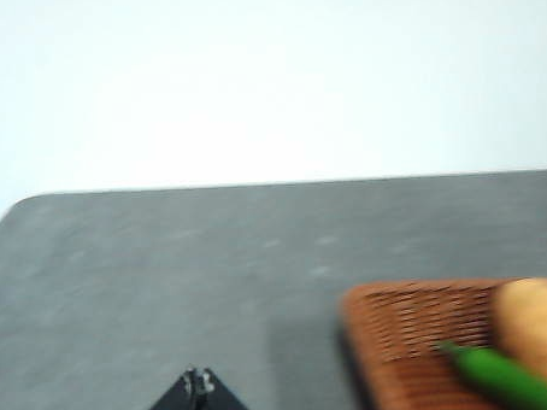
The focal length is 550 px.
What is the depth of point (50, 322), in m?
0.540
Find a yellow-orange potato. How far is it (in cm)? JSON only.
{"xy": [533, 309], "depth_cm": 38.7}
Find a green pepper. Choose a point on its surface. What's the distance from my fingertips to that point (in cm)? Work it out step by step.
Where the fingertips would meet: at (197, 387), depth ≈ 13.3 cm
Green pepper: at (484, 369), depth ≈ 39.0 cm
Ahead = object depth − fingertip depth = 39.0 − 13.3 = 25.7 cm
Right of the fingertips ≈ 20.3 cm
Down from the fingertips ≈ 3.9 cm
Total distance = √(ahead² + right² + down²) = √(25.7² + 20.3² + 3.9²) = 33.0 cm
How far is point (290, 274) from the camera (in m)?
0.590
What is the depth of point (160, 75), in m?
0.732
